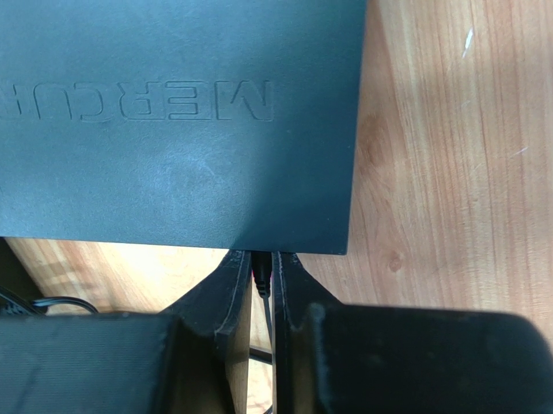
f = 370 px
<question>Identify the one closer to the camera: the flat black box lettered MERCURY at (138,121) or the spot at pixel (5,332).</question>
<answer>spot at pixel (5,332)</answer>
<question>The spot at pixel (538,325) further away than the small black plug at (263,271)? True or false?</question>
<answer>True.</answer>
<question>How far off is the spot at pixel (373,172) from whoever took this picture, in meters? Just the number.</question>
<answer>0.136</answer>
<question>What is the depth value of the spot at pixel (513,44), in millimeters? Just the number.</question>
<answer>116</answer>
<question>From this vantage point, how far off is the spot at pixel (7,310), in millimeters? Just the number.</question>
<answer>152</answer>
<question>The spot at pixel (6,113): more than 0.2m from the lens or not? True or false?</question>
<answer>False.</answer>
